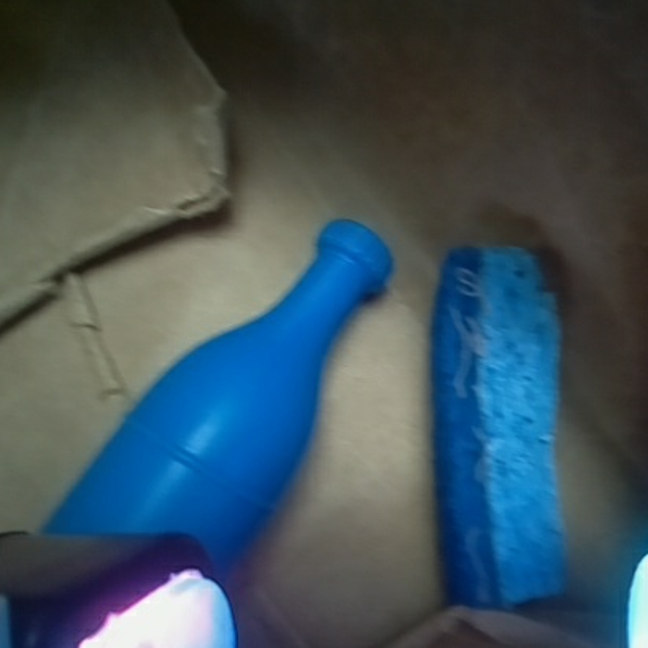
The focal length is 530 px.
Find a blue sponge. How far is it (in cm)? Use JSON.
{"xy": [497, 323], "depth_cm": 10.6}
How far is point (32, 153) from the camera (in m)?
0.114
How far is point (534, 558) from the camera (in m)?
0.101
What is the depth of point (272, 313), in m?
0.105
